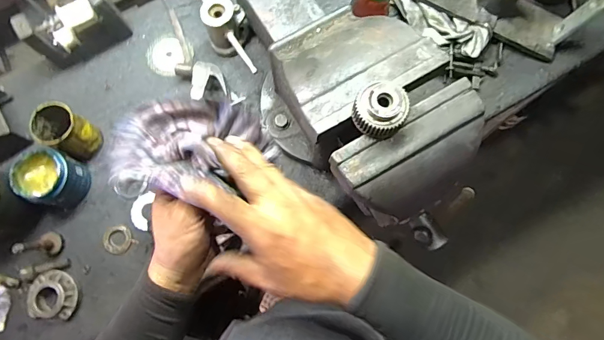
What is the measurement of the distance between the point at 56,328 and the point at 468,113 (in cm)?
74.8

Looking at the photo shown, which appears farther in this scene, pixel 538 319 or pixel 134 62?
pixel 538 319

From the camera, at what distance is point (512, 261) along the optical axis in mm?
1484

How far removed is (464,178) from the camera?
5.190ft

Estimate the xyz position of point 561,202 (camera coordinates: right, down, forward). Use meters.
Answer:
(1.003, 0.122, 1.560)

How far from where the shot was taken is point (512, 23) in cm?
80.3

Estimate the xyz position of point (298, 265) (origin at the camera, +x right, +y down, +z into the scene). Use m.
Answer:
(-0.004, 0.078, 0.322)

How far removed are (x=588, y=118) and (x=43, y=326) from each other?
5.975 feet

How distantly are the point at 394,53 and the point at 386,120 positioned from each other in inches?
4.51

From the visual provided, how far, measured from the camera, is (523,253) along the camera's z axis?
148.6 cm

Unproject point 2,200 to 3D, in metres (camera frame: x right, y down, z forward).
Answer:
(-0.527, 0.054, 0.655)

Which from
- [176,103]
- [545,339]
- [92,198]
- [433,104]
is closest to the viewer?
[176,103]

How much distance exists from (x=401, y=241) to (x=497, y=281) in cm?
48.0

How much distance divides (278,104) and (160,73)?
27.0 centimetres

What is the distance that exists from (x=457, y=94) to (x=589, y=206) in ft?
4.72

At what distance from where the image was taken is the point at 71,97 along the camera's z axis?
0.77 m

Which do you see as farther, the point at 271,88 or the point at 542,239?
the point at 542,239

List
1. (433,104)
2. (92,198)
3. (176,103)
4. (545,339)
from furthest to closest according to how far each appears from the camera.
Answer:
1. (545,339)
2. (92,198)
3. (433,104)
4. (176,103)

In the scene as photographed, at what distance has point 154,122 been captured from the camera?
384 millimetres

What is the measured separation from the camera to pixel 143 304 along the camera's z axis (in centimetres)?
41.8

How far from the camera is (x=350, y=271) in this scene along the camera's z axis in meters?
0.32

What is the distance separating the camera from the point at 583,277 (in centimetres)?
149.8

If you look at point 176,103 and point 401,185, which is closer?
point 176,103
